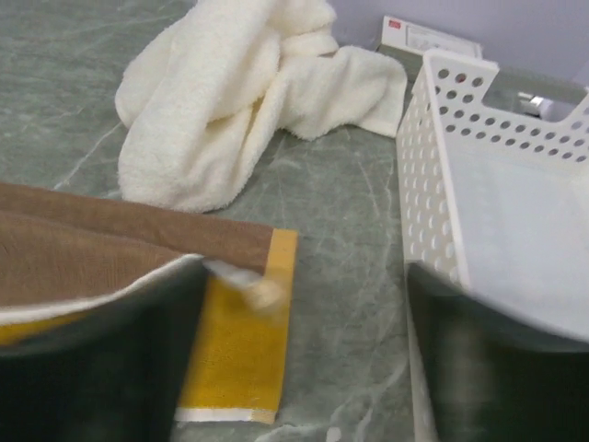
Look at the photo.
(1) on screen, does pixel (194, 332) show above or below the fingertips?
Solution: below
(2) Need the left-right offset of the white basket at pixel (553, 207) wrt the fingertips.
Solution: right 21.3cm
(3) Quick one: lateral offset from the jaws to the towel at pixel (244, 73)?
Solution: left 4.9cm
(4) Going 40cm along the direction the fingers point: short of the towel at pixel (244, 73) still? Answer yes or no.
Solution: no
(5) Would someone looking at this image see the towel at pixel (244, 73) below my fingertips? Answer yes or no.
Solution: no
